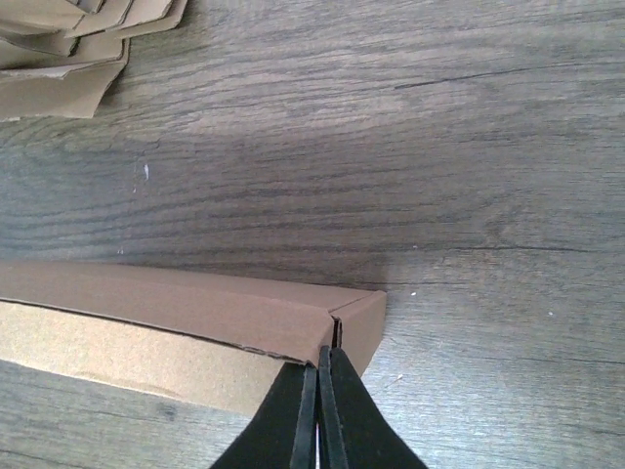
camera-to-paper box at (207,339) distance = 10.7 cm
the paper box at (207,339) side-to-side offset from the jaws = left by 3.1 cm
